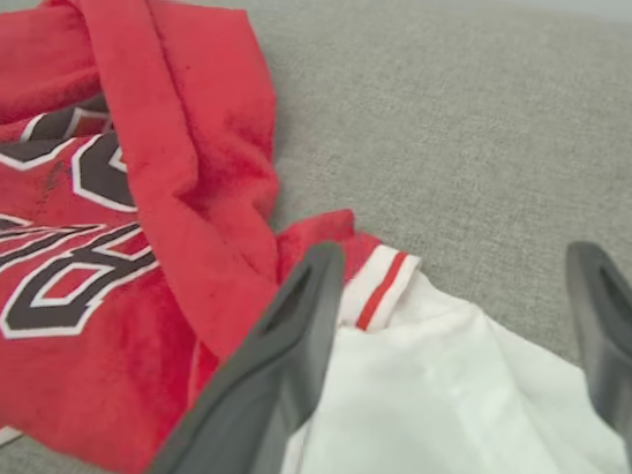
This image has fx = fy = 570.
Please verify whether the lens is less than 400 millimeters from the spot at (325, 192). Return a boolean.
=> True
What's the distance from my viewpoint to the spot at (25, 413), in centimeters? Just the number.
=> 17.1
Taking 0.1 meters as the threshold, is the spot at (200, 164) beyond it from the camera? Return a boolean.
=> True
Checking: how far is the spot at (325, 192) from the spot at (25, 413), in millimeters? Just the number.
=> 121
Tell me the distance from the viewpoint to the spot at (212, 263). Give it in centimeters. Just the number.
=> 18.1
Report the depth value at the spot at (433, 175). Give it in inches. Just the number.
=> 9.1
